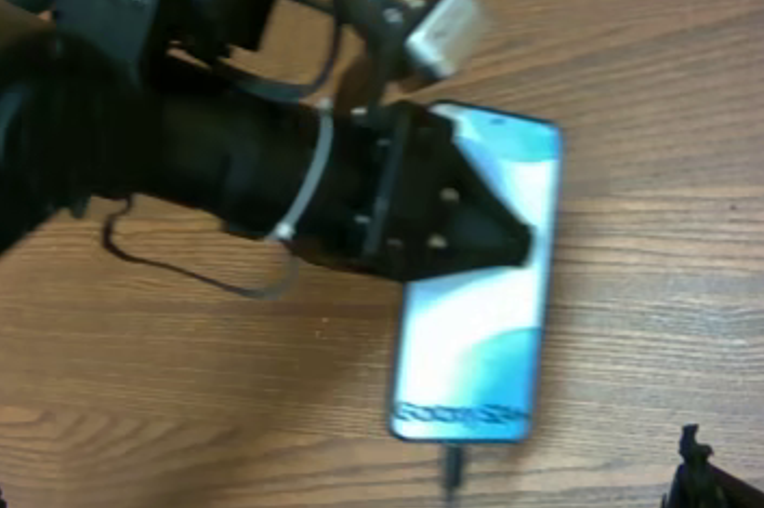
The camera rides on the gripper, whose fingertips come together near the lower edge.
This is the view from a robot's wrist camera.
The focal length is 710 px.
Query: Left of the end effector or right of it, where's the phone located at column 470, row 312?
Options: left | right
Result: right
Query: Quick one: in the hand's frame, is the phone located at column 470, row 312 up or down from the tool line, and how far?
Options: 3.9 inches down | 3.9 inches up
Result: 3.9 inches down
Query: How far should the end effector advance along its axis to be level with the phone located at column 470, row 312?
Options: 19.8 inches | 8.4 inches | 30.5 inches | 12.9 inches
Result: 8.4 inches
